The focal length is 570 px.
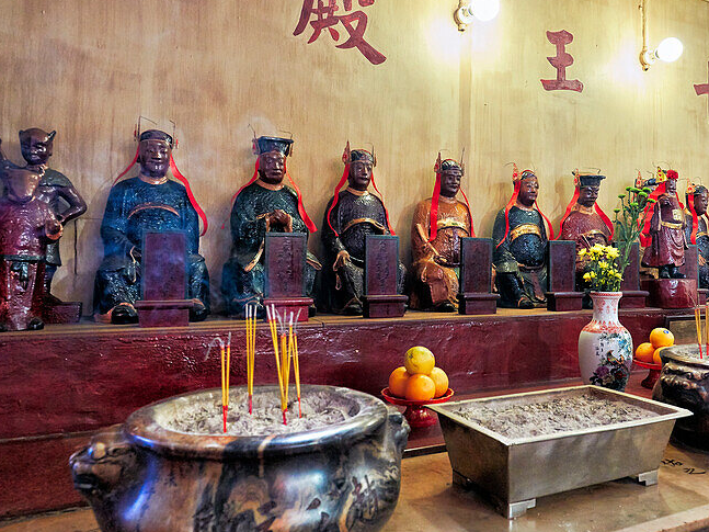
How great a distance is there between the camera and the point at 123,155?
3002 millimetres

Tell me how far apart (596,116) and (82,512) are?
12.4 feet

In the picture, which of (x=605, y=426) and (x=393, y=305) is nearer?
(x=605, y=426)

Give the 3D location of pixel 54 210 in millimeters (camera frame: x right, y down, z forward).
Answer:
(-1191, -233, 2547)

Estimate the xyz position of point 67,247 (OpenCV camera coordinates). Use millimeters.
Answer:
(-1307, -94, 2920)

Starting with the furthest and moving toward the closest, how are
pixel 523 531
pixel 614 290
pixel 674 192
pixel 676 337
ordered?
pixel 674 192 > pixel 676 337 > pixel 614 290 > pixel 523 531

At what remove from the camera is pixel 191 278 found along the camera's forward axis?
273cm

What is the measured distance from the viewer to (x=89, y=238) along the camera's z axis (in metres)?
2.95

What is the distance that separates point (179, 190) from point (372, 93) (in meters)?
1.28

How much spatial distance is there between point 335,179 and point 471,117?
1.02m

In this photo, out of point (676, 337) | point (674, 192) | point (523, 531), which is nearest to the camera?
point (523, 531)

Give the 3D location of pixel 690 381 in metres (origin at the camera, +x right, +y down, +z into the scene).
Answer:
(1.08, 0.37, 1.71)

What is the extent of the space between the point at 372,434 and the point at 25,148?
200 centimetres

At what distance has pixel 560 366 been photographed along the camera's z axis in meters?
2.73

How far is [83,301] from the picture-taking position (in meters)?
2.93

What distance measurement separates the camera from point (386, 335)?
2.46 meters

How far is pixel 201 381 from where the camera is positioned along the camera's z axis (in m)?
2.24

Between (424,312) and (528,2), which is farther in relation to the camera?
(528,2)

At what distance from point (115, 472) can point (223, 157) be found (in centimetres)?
223

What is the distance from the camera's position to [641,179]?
13.3 ft

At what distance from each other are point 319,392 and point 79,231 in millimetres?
1905

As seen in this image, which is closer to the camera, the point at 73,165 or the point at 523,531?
the point at 523,531

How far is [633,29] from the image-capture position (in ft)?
13.3
